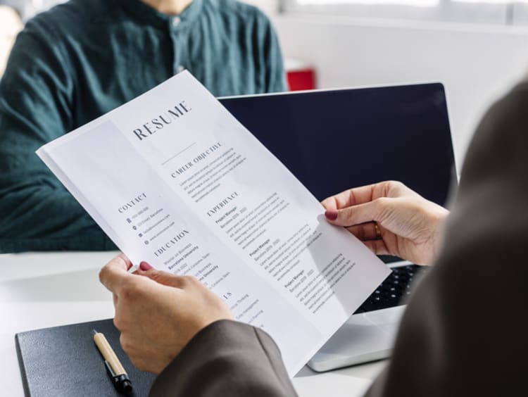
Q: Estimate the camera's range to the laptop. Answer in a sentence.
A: The distance between the lens and the laptop is 114.0 centimeters.
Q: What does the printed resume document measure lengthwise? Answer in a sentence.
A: The longest measurement of the printed resume document is around 28.1 centimeters.
